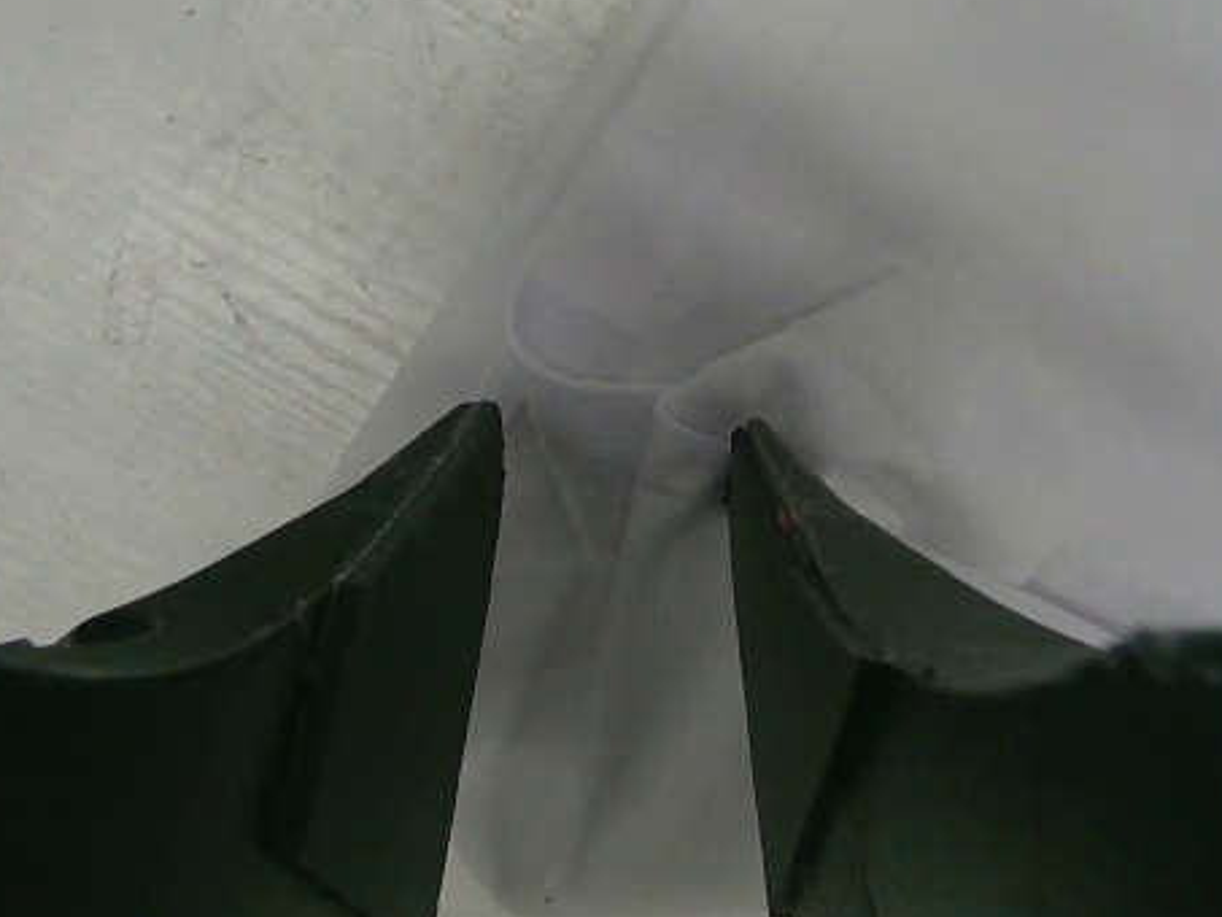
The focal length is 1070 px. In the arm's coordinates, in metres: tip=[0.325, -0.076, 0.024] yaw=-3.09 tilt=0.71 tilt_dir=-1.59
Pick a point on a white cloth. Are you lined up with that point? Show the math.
White cloth: pixel (1039, 146)
Where the gripper would land if lowered vertically: (610, 416)
Offset right in the image ≈ 0.061 m
Offset up in the image ≈ 0.041 m
Image right, in the arm's axes = (cos(yaw), sin(yaw)) = (cos(-3.09), sin(-3.09)) = (-0.999, -0.052)
Image up, in the arm's axes = (-sin(yaw), cos(yaw)) = (0.052, -0.999)
Move = offset right × image right + offset up × image up = 0.061 × (-0.999, -0.052) + 0.041 × (0.052, -0.999) = (-0.059, -0.044) m
Target = tip + move = (0.325, -0.076) + (-0.059, -0.044) = (0.266, -0.120) m
Length of the move = √((-0.059)² + (-0.044)²) = 0.074 m
Lined up (within 0.02 m)? 0.074 ≥ 0.02, so no
